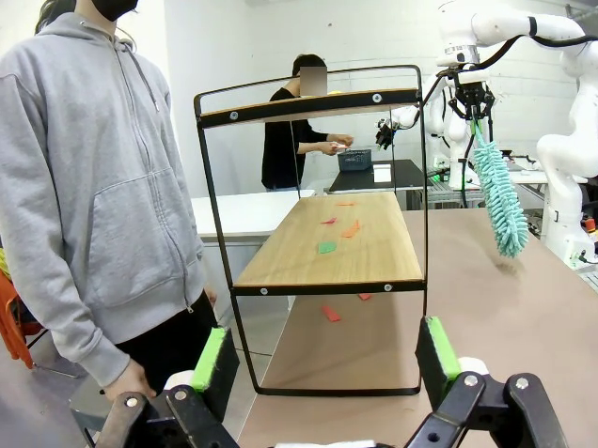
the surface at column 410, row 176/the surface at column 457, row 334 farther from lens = the surface at column 410, row 176
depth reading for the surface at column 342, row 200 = 638 millimetres
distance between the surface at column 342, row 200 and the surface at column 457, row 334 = 320 millimetres
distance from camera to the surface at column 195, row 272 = 650 millimetres
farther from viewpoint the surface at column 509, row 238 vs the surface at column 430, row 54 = the surface at column 430, row 54
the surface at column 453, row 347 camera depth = 425 millimetres
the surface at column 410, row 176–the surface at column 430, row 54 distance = 1688 millimetres
